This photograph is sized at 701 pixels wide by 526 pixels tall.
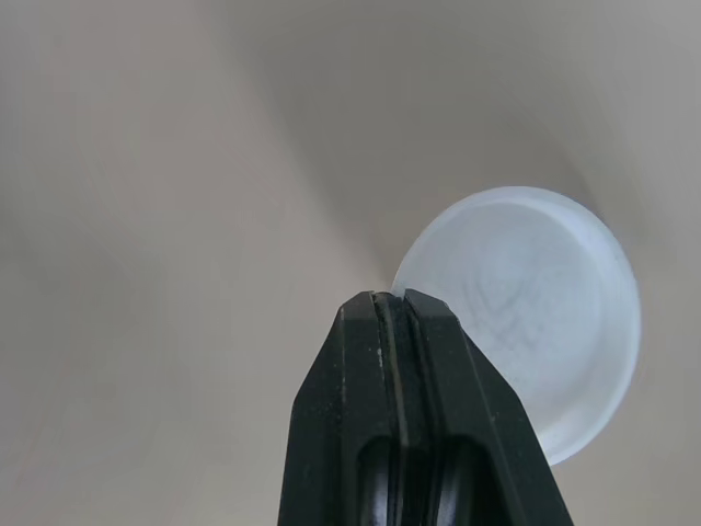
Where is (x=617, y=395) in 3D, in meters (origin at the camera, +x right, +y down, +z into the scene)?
(0.074, 0.037, 0.119)

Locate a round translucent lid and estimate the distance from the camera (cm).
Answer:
(525, 311), 11.7 cm

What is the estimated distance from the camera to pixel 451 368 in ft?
0.212

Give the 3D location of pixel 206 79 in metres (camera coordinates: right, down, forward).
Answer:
(-0.040, -0.050, 0.117)

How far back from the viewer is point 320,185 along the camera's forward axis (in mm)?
120

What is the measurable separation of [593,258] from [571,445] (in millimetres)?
51

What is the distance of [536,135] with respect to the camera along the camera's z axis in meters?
0.121

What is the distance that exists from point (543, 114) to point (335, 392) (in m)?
0.102

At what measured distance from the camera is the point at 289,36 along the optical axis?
0.118 metres

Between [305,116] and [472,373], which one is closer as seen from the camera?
[472,373]

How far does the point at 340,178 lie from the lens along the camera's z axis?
120 millimetres

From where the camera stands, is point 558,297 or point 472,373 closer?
point 472,373

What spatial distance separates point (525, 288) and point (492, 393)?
59mm

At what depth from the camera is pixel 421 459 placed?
5.7 centimetres

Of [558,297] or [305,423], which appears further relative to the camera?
[558,297]

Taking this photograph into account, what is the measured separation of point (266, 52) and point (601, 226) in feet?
0.338

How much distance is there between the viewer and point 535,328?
11.8cm

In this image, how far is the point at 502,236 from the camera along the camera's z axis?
0.113 m
